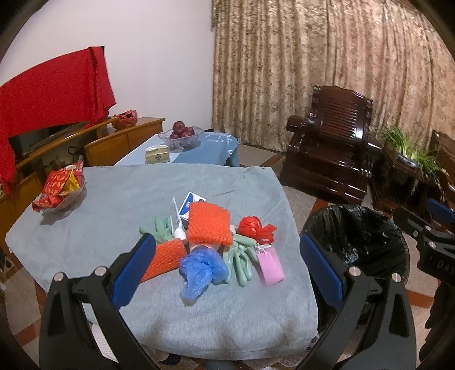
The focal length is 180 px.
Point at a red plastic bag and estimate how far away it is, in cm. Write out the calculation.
Location: (250, 226)
Endpoints: (240, 221), (273, 238)
Span in pixels = sqrt((273 - 240)^2 + (238 - 221)^2) = 37 px
Physical span: about 8.7 cm
Depth = focal length * physical span / span in pixels = 180 * 8.7 / 37 = 42.3 cm
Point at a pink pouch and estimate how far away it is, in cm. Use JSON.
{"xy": [269, 261], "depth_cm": 32.2}
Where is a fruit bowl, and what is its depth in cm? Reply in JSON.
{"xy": [188, 141], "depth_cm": 90.0}
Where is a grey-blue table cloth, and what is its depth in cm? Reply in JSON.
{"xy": [256, 320], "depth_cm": 23.5}
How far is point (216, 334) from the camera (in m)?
0.21
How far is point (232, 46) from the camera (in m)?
1.96
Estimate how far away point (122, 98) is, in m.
1.42
